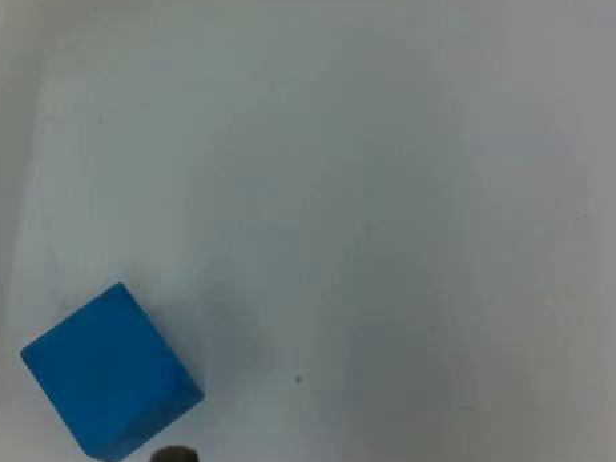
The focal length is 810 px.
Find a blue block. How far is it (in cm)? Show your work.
Position in the image: (116, 382)
Opposite edges: (68, 317), (152, 434)
Size in the image = sqrt((152 - 68)^2 + (434 - 317)^2) = 144 px
Physical size ≈ 5.9 cm
Depth = focal length * physical size / size in the image = 810 * 5.9 / 144 = 33.2 cm
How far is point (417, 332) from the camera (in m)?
0.35
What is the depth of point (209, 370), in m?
0.36
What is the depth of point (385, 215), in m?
0.37
